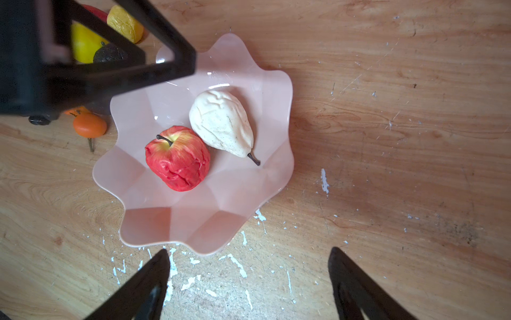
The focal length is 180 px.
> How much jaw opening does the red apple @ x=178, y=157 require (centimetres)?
7.3
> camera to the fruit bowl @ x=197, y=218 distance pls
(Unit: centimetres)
21.2
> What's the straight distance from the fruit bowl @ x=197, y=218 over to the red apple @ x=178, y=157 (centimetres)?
7.2
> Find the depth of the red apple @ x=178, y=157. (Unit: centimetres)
19.5
